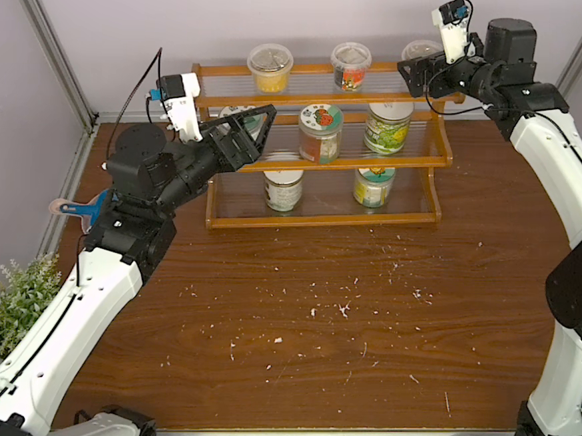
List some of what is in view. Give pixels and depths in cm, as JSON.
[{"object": "red seed cup", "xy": [350, 60], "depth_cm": 84.1}, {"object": "yellow seed cup", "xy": [270, 63], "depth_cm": 83.7}, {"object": "strawberry lid seed jar", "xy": [321, 124], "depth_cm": 88.8}, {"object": "small green potted plant", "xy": [23, 288], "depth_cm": 75.7}, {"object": "white-lid jar", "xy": [283, 187], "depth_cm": 96.8}, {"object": "teal-lid jar", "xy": [372, 188], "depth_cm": 99.7}]
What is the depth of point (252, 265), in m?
0.977
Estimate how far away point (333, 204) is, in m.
1.069
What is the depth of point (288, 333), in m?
0.883
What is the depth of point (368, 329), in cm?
88.8
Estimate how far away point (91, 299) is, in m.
0.485
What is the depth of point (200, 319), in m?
0.907
